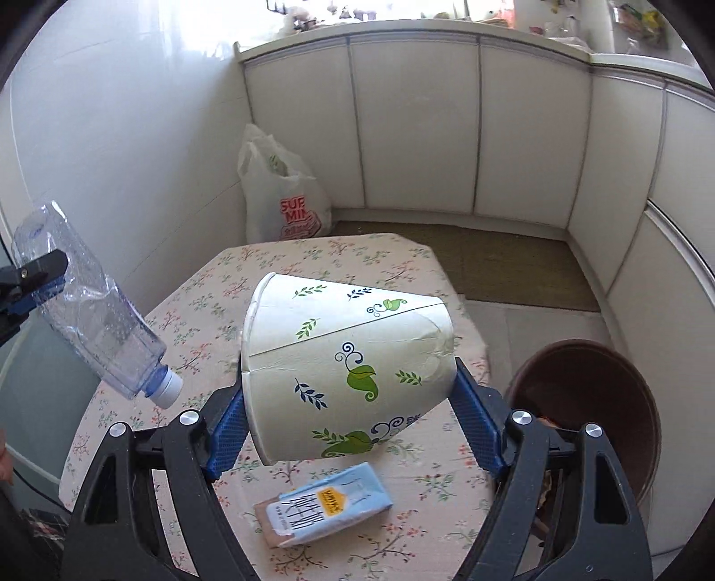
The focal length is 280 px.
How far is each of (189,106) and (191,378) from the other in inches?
29.33

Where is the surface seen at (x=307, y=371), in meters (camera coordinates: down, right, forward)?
(0.027, -0.017, 0.091)

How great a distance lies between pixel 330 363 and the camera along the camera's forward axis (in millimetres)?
93

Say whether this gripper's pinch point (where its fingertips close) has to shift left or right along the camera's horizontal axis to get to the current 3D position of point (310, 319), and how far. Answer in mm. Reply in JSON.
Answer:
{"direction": "left", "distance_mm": 18}

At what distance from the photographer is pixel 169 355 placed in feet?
1.197

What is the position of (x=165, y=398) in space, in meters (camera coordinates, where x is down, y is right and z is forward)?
(0.077, -0.139, 0.153)

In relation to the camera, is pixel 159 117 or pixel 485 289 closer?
pixel 159 117

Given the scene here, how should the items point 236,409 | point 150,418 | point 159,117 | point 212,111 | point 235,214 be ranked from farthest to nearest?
point 235,214, point 212,111, point 159,117, point 150,418, point 236,409

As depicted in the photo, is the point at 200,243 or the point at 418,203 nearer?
the point at 200,243

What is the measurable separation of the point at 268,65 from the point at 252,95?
13.4cm

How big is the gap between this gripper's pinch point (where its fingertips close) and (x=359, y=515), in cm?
16.1

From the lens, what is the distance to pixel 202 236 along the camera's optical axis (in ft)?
2.421

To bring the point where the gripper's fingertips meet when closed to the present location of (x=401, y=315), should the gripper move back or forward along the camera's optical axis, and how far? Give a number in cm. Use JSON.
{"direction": "back", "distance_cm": 2.5}

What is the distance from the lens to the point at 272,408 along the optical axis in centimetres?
8.7

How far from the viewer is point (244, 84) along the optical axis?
73.4 cm

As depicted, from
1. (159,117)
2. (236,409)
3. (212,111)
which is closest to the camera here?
(236,409)

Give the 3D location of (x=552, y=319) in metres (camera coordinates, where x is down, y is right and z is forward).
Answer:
(0.080, 0.559, 0.645)

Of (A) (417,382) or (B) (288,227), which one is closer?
(A) (417,382)

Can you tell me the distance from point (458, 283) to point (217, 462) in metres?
0.814

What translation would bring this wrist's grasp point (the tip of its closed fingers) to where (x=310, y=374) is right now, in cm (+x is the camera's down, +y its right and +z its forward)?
(-0.8, -1.7, -3.8)

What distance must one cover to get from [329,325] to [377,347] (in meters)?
0.019

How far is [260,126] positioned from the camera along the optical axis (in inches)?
33.66

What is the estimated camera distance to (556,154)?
667 millimetres

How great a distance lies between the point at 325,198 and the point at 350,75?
463 mm

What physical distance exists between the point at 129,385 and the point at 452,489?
0.291 metres

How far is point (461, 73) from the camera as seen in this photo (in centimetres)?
59.6

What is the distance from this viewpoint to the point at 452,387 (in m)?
0.104
